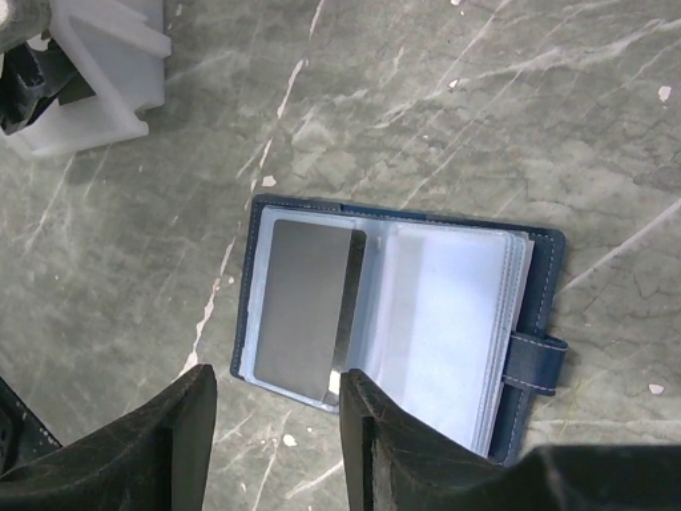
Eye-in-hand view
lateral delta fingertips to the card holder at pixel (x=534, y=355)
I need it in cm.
9.5 centimeters to the right
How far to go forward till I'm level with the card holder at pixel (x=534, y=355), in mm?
35 millimeters
